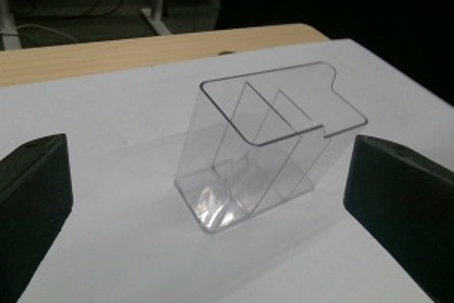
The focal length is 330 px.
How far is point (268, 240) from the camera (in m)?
0.259
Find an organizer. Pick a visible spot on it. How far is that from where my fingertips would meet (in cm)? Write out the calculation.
Where the fingertips would meet: at (216, 152), depth ≈ 11.2 cm
Organizer: at (274, 125), depth ≈ 23.9 cm
Ahead = object depth - fingertip depth = 23.9 - 11.2 = 12.7 cm
Right of the fingertips ≈ 5.5 cm
Down from the fingertips ≈ -1.8 cm
Distance = sqrt(ahead^2 + right^2 + down^2) = sqrt(12.7^2 + 5.5^2 + (-1.8)^2) = 14.0 cm
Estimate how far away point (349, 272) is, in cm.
25.3
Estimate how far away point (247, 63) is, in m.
0.444
